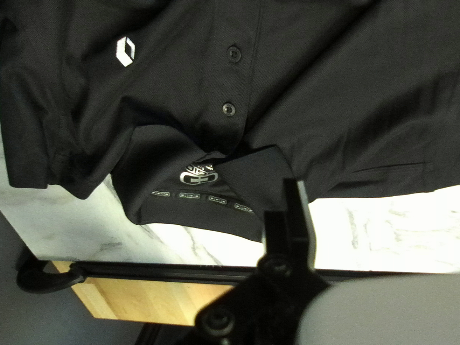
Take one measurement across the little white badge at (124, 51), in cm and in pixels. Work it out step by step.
Real size ≈ 2.2 cm
Opposite edges: (124, 66), (126, 36)
Apparent size = √((126 − 124)² + (66 − 36)²) = 30 px
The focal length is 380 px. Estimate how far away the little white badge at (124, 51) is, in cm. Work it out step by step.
Distance = focal length × real size ÷ apparent size = 380 × 2.2 ÷ 30 = 27.9 cm
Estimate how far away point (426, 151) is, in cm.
31.0
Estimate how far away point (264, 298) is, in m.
0.098
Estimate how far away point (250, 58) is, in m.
0.293
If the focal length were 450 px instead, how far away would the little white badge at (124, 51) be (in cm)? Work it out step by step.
Distance = focal length × real size ÷ apparent size = 450 × 2.2 ÷ 30 = 33.0 cm
